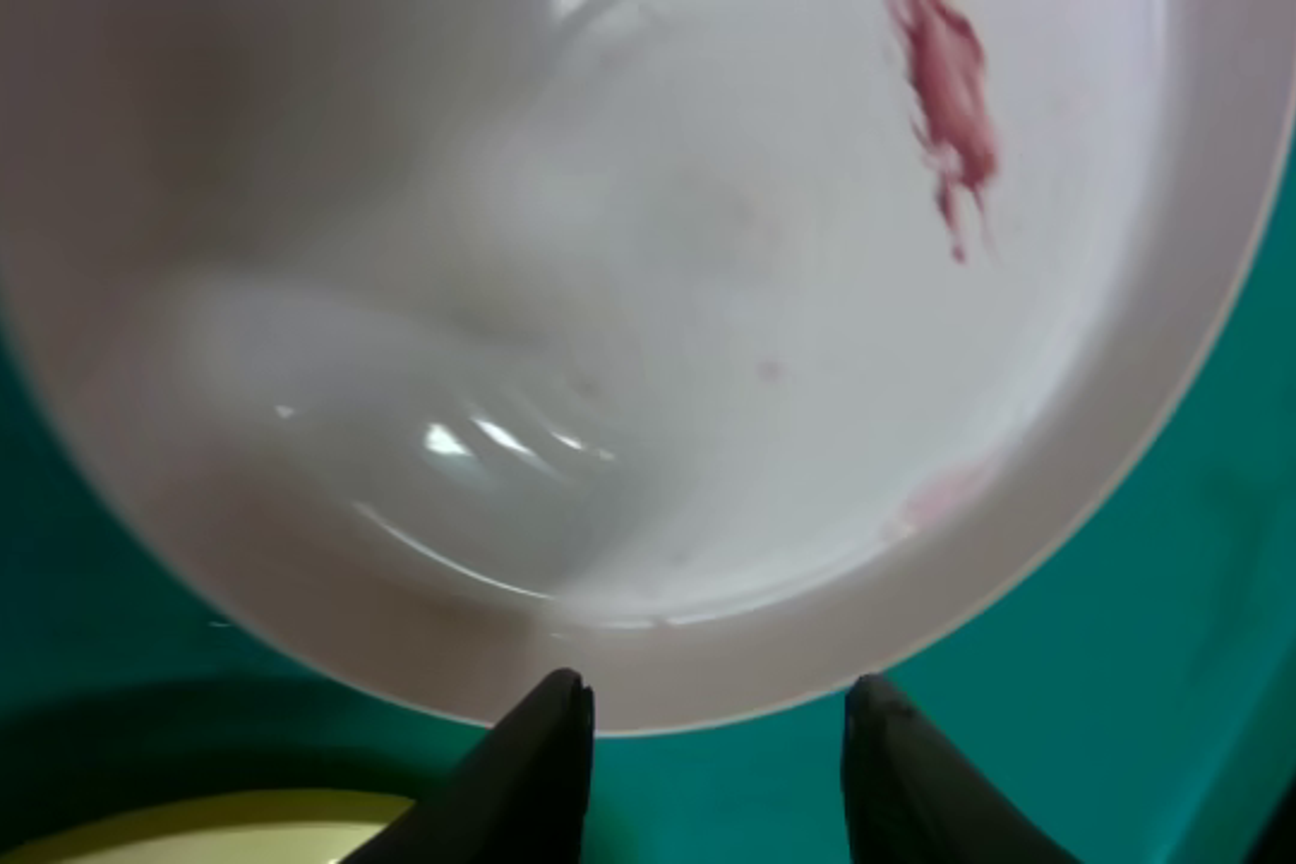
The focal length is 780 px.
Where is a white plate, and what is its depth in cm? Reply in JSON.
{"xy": [670, 361], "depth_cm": 13.9}
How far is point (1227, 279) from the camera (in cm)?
18.1
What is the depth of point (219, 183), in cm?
11.2
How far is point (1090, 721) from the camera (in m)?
0.238
